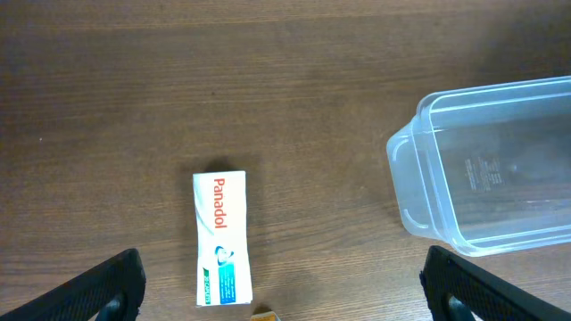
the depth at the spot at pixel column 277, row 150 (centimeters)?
32.2
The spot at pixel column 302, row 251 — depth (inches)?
11.9
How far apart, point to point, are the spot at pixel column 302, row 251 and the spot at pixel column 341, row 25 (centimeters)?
27.7
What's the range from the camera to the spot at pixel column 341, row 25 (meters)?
0.362
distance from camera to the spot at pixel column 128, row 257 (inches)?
3.4
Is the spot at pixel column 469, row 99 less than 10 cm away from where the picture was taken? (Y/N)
N
